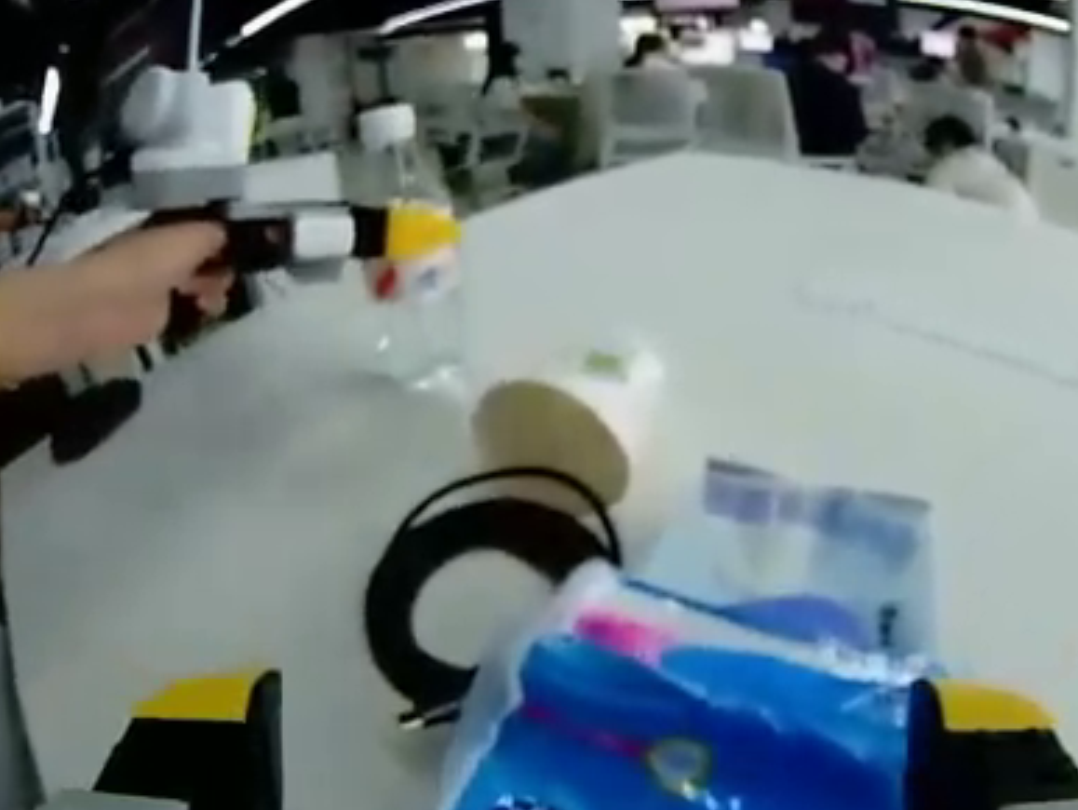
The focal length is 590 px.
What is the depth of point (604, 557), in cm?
23.0
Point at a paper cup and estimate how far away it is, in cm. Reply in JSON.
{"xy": [579, 417], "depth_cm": 23.4}
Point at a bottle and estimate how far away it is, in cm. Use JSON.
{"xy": [417, 286], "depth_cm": 32.7}
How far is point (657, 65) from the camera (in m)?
2.524
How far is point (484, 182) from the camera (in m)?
3.774
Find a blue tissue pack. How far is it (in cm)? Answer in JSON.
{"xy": [677, 780], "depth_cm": 12.6}
